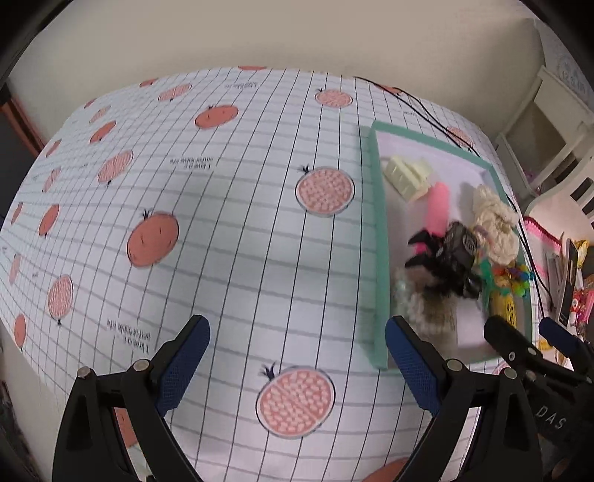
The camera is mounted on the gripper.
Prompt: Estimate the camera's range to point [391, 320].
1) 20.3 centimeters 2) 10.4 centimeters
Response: 2

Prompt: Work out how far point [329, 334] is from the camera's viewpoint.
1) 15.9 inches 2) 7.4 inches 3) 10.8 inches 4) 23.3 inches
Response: 2

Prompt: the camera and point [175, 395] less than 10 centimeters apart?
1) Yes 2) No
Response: 1

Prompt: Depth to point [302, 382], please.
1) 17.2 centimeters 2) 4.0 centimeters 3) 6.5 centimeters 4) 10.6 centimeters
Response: 1

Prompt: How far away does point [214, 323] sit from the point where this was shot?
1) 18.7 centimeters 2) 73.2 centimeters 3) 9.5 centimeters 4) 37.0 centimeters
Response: 1

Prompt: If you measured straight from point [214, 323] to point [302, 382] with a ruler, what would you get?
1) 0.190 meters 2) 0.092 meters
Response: 2

